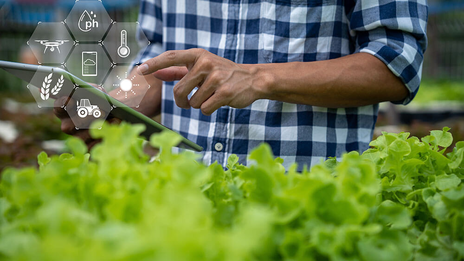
**Question:** Not the pixel distance, the real one: how far is the shirt cuff at pixel (399, 65) from the surface at (392, 167) (inches)? Round it.
**Answer:** 13

**Question:** Not the pixel distance, the real one: how far is the surface at (341, 5) from the surface at (352, 144) (inches)? Round it.
**Answer:** 10

**Question:** Given the surface at (392, 167) and the surface at (341, 5), return the one farther from the camera.
**Answer:** surface at (341, 5)

**Question:** Is it the surface at (352, 144) or the surface at (95, 206) that's farther from the camera?
**Answer:** surface at (352, 144)

**Question:** Can you tell if the shirt cuff at pixel (399, 65) is more than 27 inches away from the camera?
**Answer:** yes

